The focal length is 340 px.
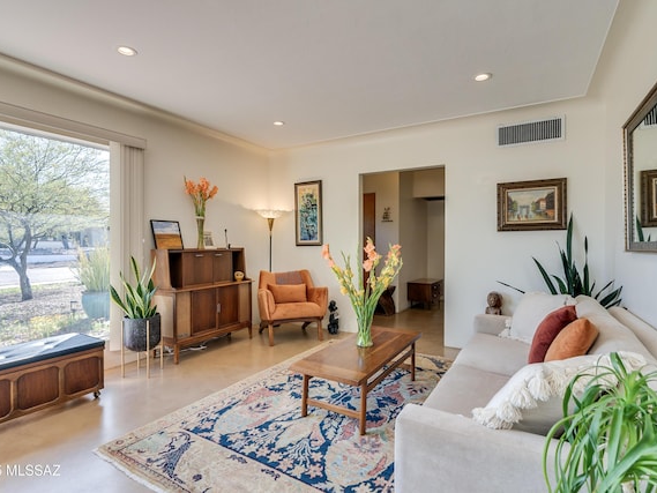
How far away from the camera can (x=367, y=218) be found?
6.19 meters

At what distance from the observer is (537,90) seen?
10.2ft

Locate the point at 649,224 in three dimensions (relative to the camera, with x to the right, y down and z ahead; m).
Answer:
(1.84, -0.13, 1.95)

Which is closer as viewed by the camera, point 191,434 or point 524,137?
point 191,434

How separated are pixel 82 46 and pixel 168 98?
0.94 metres

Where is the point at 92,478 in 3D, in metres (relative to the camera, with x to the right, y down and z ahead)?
(-1.25, 1.23, 1.81)

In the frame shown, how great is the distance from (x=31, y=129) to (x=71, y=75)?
0.60m

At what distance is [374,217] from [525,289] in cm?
304

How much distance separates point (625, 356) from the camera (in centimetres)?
119

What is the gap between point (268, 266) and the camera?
548cm

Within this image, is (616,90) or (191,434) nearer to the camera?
(191,434)

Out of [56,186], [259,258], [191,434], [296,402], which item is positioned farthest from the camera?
[259,258]

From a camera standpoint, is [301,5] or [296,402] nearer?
[301,5]

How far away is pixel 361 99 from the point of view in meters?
3.31

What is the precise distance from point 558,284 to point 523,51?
2.30 meters

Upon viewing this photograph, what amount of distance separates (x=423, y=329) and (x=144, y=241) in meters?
3.79

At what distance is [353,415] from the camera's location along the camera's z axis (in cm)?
223

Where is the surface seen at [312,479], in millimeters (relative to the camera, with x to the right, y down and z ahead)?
(-85, 1227, 1789)

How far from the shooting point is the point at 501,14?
80.5 inches

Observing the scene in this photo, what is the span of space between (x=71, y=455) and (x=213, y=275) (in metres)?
2.28

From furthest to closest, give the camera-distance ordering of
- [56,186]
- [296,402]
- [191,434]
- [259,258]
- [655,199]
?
[259,258] → [56,186] → [296,402] → [191,434] → [655,199]

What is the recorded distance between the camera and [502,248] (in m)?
3.79

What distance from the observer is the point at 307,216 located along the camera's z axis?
511 centimetres
